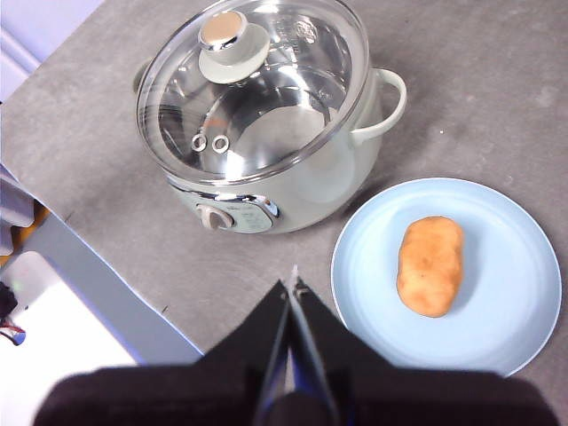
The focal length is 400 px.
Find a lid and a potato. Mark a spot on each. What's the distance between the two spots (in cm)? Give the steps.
Lid: at (290, 58), depth ≈ 47.3 cm
Potato: at (430, 272), depth ≈ 34.6 cm
Offset in the image plane ≈ 26.4 cm
Depth offset = 47.3 - 34.6 = 12.7 cm
Straight-line distance = √(offset in the image plane² + depth offset²) = √(26.4² + 12.7²) = 29.3 cm
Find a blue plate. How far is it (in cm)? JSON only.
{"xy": [500, 321], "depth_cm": 36.2}
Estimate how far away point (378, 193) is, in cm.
45.3
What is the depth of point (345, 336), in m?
0.092
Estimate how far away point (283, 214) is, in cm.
38.6
